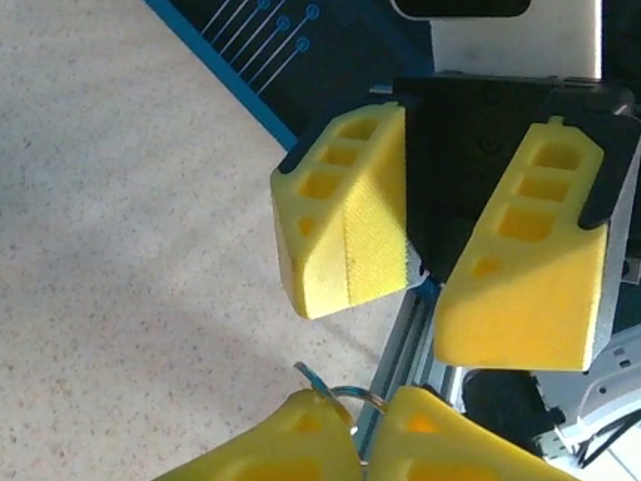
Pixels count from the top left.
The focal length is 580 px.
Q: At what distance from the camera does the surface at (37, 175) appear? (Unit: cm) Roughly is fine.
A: 46 cm
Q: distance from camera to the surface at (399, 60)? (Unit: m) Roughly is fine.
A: 0.75 m
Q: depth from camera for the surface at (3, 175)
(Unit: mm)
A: 435 mm
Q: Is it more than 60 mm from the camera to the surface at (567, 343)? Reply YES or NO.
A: YES
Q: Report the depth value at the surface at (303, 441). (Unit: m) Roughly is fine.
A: 0.08 m
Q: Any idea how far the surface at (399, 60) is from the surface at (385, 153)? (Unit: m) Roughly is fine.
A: 0.62 m
